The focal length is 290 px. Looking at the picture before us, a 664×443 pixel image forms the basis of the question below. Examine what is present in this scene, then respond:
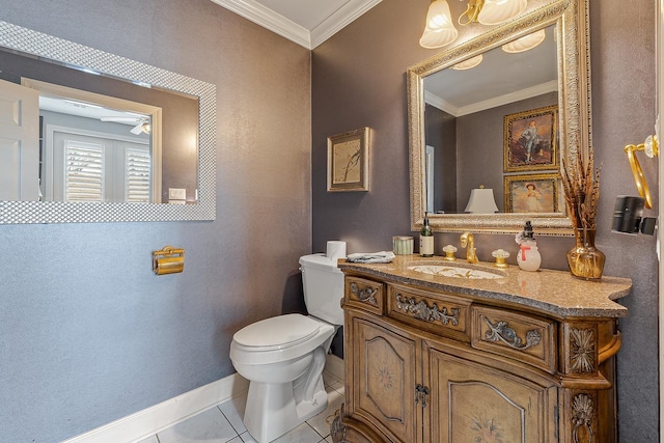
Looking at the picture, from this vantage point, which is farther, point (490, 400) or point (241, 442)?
point (241, 442)

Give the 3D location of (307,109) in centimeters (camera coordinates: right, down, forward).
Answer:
(-19, -85, 222)

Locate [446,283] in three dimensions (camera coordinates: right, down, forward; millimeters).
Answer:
(363, 197, 926)

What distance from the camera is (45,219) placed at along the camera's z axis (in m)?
1.28

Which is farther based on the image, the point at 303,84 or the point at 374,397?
the point at 303,84

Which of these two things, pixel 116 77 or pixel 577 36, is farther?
pixel 116 77

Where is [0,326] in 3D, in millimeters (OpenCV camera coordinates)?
(-1382, 437, 1219)

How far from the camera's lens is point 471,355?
2.90 ft

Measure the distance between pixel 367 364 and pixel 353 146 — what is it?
4.12 feet

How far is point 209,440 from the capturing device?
150 cm

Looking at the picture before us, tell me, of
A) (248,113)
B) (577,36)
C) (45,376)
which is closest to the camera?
(577,36)

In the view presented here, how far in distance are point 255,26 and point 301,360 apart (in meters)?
2.09

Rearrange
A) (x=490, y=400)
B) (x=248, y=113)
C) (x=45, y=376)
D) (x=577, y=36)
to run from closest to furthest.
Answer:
(x=490, y=400), (x=577, y=36), (x=45, y=376), (x=248, y=113)

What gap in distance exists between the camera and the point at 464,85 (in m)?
1.38

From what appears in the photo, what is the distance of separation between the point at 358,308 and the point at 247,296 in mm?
927

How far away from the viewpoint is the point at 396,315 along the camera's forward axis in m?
1.12

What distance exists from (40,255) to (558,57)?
2283mm

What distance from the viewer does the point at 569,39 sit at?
3.52ft

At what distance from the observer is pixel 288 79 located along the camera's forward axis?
83.0 inches

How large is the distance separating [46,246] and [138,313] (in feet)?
1.66

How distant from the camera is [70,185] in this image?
1350 millimetres

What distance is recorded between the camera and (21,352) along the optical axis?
126 centimetres

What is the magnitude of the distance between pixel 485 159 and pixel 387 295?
0.76 metres
